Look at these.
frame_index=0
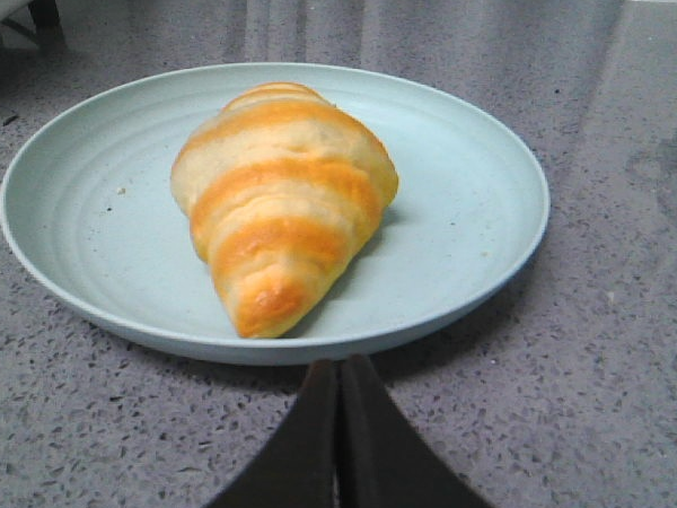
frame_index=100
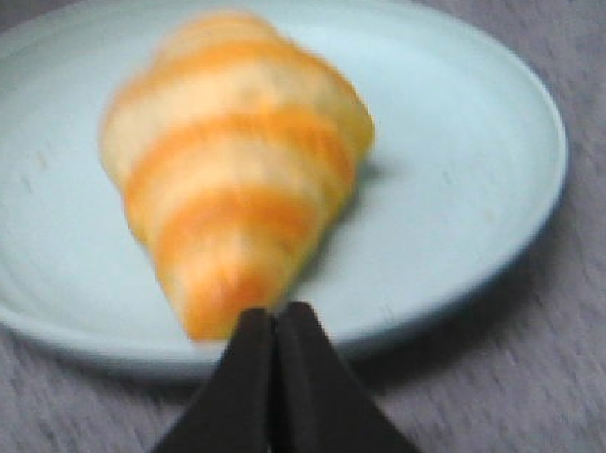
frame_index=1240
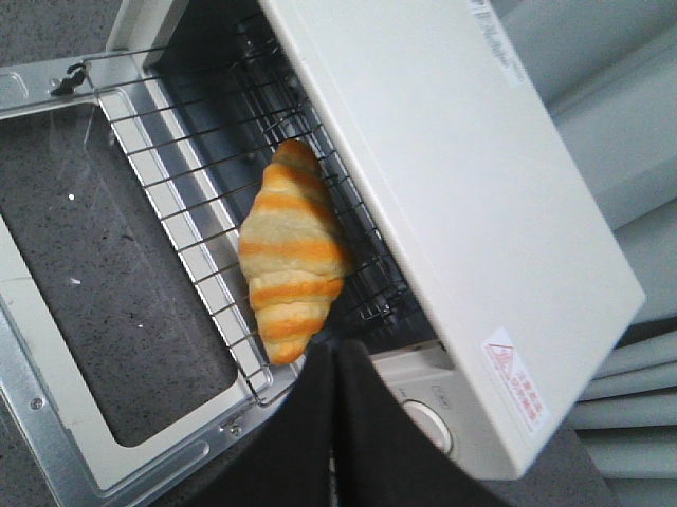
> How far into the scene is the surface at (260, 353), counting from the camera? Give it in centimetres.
37.5
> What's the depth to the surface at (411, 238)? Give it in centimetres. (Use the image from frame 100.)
21.1
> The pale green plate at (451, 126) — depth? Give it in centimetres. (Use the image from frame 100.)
25.2
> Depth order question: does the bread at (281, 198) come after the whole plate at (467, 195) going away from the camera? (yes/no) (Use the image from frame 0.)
no
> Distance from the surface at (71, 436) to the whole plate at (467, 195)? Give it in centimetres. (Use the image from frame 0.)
17.4
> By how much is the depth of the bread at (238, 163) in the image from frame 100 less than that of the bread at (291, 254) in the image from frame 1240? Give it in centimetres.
15.6
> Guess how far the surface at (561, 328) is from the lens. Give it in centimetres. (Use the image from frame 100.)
18.6
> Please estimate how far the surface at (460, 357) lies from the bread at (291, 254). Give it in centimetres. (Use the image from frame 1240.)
13.0
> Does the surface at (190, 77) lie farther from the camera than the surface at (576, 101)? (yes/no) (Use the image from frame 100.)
no
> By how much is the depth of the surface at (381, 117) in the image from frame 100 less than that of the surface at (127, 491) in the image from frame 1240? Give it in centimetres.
4.4
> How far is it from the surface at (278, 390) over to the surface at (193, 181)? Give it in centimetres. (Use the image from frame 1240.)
16.8
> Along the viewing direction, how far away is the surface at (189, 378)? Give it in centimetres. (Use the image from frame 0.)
16.6
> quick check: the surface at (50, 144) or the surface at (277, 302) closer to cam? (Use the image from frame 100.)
surface at (277, 302)
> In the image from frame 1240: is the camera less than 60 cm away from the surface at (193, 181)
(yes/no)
yes
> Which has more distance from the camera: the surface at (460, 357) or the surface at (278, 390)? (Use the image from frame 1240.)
surface at (278, 390)
